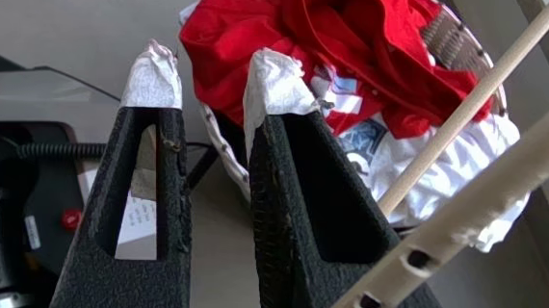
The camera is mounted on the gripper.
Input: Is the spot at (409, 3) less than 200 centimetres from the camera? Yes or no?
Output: yes
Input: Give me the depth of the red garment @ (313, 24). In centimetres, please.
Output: 76.1
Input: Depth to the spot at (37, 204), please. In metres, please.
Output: 0.798
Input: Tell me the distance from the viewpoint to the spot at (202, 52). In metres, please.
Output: 0.742
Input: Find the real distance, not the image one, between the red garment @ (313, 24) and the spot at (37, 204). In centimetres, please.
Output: 42.1
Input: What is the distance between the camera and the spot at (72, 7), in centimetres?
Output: 112.6
